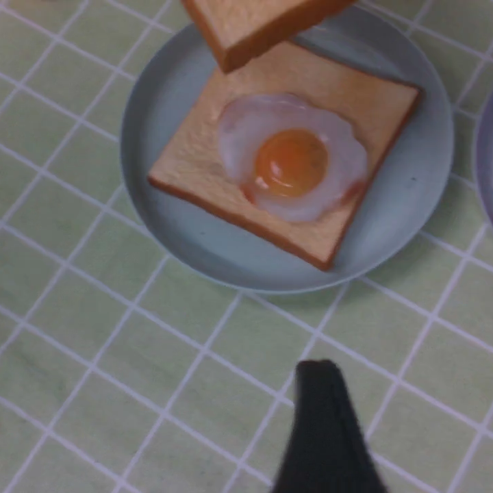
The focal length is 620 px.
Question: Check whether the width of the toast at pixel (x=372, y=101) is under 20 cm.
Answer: Yes

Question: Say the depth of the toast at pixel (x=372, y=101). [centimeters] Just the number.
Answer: 35.3

